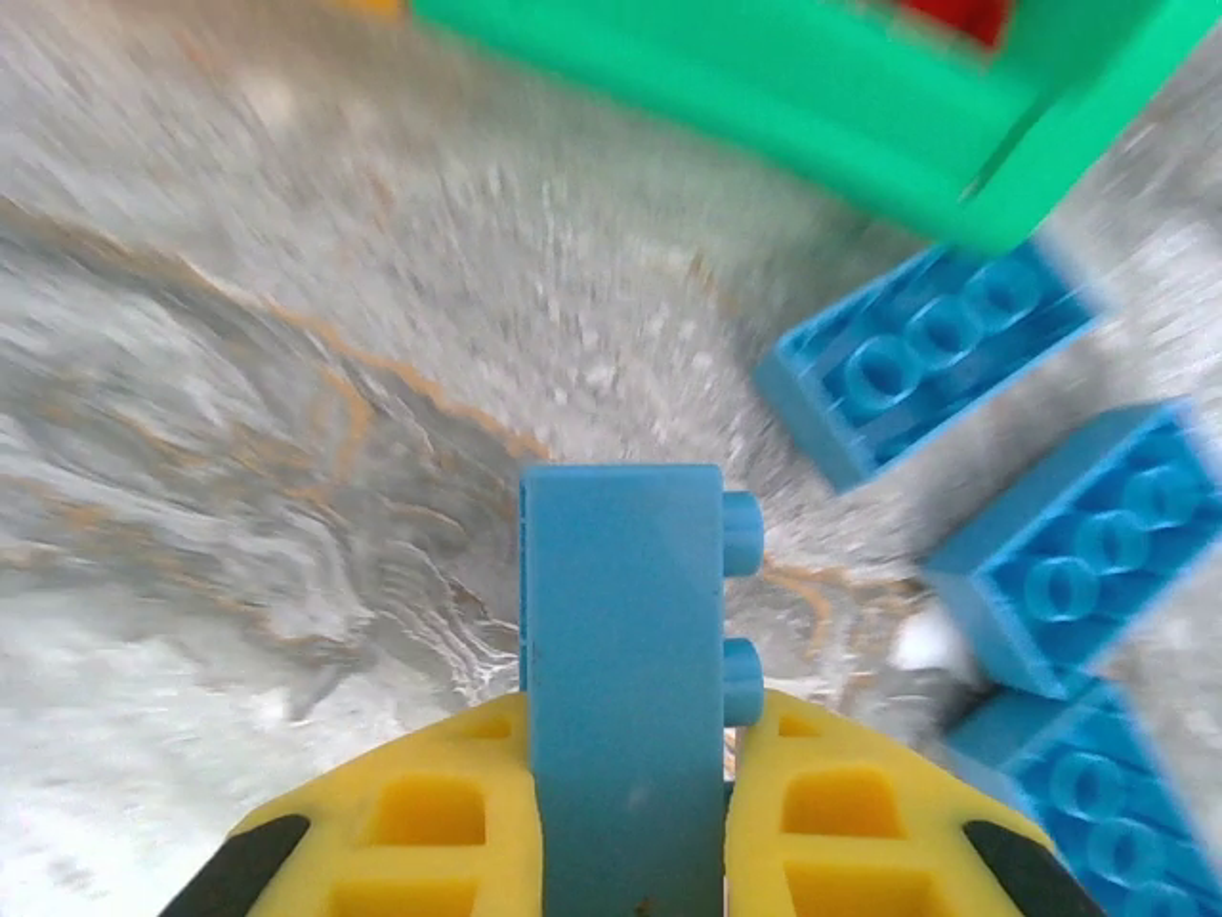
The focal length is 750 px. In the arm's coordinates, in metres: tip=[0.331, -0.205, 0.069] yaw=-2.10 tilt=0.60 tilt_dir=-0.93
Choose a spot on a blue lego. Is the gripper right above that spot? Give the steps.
Blue lego: pixel (623, 595)
Going straight down, the gripper lands at: (556, 664)
Offset right in the picture ≈ -0.009 m (measured in the arm's xy plane; from this camera angle, the point appears right of the landing spot)
Offset up in the picture ≈ 0.021 m
Picture right, in the arm's axes = (cos(yaw), sin(yaw)) = (cos(-2.10), sin(-2.10)) = (-0.505, -0.863)
Picture up, in the arm's axes = (-sin(yaw), cos(yaw)) = (0.863, -0.505)
Move = offset right * picture right + offset up * picture up = -0.009 * (-0.505, -0.863) + 0.021 * (0.863, -0.505) = (0.023, -0.003) m
Goal = tip + move = (0.331, -0.205) + (0.023, -0.003) = (0.354, -0.208) m
Length of the move = sqrt(0.023^2 + (-0.003)^2) = 0.023 m
Lined up (within 0.02 m)? 0.023 >= 0.02, so no
